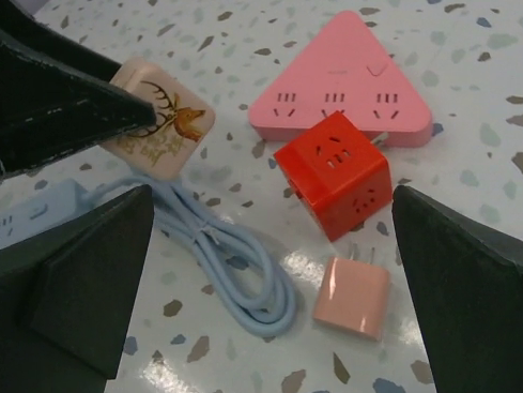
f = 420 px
How wide is the plug at column 351, row 302, so I know how far to open the claw? Report lengths in inches. Answer in a sentence.
=> I'd say 1.6 in.
please estimate depth for the pink triangle
Report lengths in inches. Tell me briefly.
=> About 13.7 in.
What is the distance between the pink triangle at column 344, row 72 and the plug at column 351, row 302, measured point to point? Report lengths in inches. Answer in a sentence.
=> That's roughly 7.1 in.
